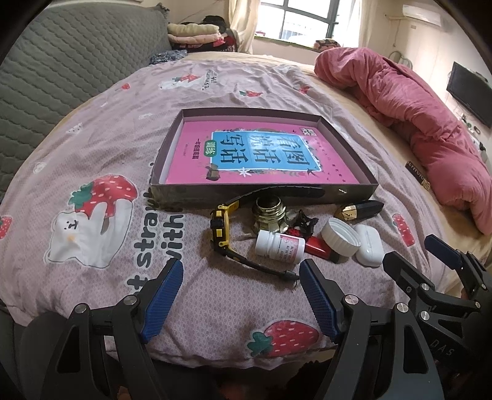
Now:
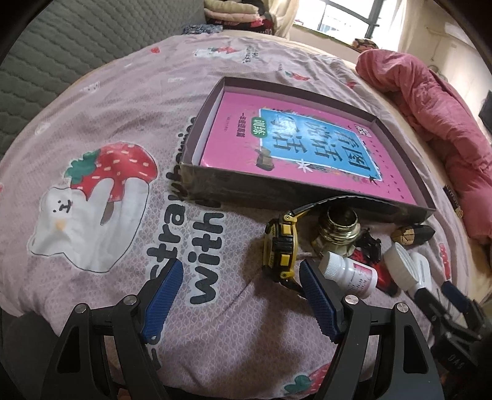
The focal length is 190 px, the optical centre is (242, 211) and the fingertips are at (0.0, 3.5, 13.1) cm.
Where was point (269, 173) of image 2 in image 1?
[215, 182]
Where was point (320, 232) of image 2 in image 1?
[255, 218]
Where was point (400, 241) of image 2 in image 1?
[341, 217]
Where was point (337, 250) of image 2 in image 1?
[270, 228]
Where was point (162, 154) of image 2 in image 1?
[139, 180]
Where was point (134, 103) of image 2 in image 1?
[114, 142]
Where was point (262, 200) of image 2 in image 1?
[212, 202]
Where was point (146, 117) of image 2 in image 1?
[125, 153]
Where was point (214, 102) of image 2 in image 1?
[175, 134]
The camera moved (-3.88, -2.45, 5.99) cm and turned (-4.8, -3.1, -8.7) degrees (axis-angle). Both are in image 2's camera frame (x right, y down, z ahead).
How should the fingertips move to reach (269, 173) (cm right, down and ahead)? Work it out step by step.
In image 1: (215, 182)
Lens distortion: small
Corrected for the turn = (215, 182) rotated by (4.8, 3.1, 8.7) degrees = (231, 163)
Parallax in x = 231 − 269 = -38 px
Pixels from centre = 231 − 242 = -11 px
Depth = (focal length × move right − pixels from centre × move ahead) ÷ parallax = (190 × (-3.88) − (-11) × 5.99) ÷ (-38) = (-737.2 − (-65.89)) ÷ (-38) = -671.31 ÷ (-38) = 17.7 cm
Right of the camera = (x − centre x) × depth ÷ focal length = (269 − 242) × 17.7 ÷ 190 = 2.5 cm
Down from the camera = (y − centre y) × depth ÷ focal length = (173 − 211) × 17.7 ÷ 190 = -3.5 cm
From the fingertips = (right, down, depth) − fingertips = (2.5, -3.5, 17.7) − (0.0, 3.5, 13.1) = (2.5, -7.0, 4.6) cm
Between the fingers? no
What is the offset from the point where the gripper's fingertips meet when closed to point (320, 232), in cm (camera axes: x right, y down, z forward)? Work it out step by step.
In image 1: (255, 218)
Lens distortion: too large to triangulate
Depth by eye ≈ 14.3 cm
Right of the camera ≈ 6.2 cm
Down from the camera ≈ 1.7 cm
From the fingertips = (right, down, depth) − fingertips = (6.2, 1.7, 14.3) − (0.0, 3.5, 13.1) = (6.2, -1.8, 1.2) cm
Between the fingers? no
